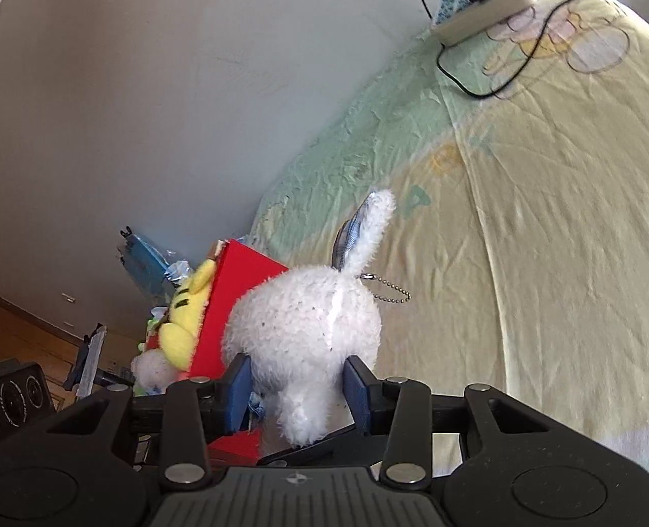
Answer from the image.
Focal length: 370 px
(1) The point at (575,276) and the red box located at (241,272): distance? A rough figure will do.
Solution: approx 28 cm
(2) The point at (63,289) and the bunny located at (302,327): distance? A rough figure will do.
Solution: approx 202 cm
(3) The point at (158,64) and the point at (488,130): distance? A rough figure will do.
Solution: approx 64 cm
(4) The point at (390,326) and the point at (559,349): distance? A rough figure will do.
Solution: approx 15 cm
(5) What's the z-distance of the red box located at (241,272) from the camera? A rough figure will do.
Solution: Depth: 35 cm.
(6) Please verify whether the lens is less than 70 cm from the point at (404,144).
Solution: Yes
